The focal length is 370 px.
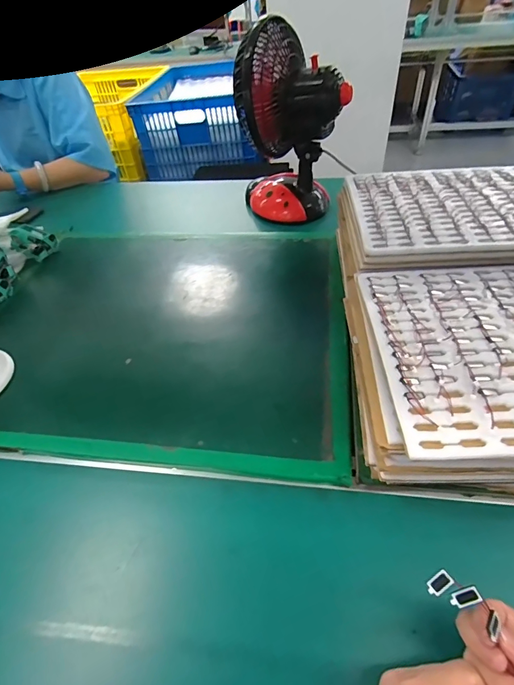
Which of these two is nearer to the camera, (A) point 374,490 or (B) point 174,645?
(B) point 174,645

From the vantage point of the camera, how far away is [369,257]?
0.457 metres

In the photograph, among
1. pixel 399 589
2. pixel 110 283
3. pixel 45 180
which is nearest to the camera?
pixel 399 589

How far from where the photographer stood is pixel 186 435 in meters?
0.441

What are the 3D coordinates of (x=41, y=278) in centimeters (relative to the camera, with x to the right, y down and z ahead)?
(-42.7, -12.8, 73.8)

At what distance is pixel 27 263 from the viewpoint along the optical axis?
27.54 inches

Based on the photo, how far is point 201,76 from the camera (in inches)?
65.14

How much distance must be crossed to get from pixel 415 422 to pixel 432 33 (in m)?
2.465

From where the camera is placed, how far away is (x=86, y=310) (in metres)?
0.668

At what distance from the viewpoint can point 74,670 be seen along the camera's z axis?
31.4cm

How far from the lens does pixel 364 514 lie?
0.405 m

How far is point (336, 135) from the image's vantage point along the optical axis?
4.472 feet

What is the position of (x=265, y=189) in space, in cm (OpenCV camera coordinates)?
(1.8, -33.0, 80.6)

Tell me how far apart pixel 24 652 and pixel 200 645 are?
0.150 meters

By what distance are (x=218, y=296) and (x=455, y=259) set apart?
13.83 inches

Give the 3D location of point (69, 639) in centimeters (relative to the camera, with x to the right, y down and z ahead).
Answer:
(-16.5, 26.1, 32.7)

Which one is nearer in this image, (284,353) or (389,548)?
(389,548)

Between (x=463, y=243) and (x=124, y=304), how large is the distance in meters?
0.535

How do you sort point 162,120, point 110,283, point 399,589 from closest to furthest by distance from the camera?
point 399,589
point 110,283
point 162,120

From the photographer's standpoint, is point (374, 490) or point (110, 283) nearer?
point (374, 490)

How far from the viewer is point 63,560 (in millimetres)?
368

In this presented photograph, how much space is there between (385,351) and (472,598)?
0.646 ft

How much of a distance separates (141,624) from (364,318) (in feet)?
1.209
